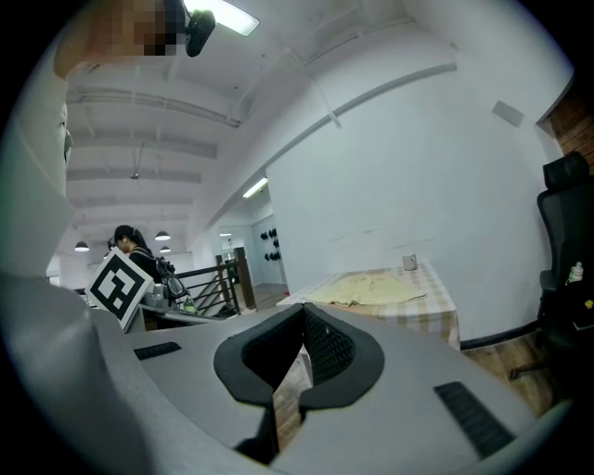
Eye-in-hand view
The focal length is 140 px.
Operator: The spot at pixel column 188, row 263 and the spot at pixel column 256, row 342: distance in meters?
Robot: 6.418
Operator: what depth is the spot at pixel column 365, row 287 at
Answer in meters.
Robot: 0.661
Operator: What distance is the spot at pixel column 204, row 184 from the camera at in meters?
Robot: 3.441
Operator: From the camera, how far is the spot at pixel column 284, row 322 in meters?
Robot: 0.082
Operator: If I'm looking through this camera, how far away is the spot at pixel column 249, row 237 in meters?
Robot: 5.138
